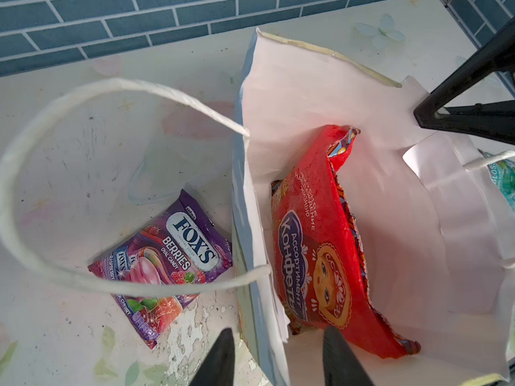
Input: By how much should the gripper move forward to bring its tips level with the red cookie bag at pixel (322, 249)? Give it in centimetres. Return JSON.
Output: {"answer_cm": 12.4}
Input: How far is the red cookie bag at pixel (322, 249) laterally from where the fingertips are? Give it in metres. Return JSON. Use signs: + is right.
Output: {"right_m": 0.040}
